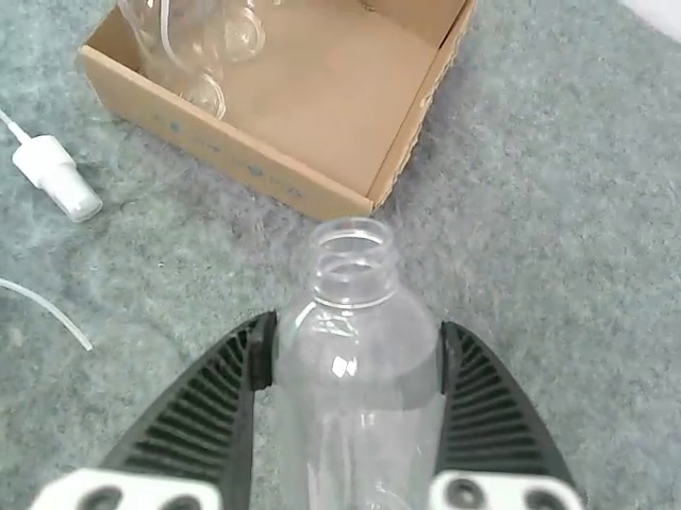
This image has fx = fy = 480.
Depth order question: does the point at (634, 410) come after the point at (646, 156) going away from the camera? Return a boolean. False
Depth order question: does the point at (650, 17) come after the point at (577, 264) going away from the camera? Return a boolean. True
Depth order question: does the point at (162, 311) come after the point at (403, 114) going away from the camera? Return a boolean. False
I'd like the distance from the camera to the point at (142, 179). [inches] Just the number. 11.1
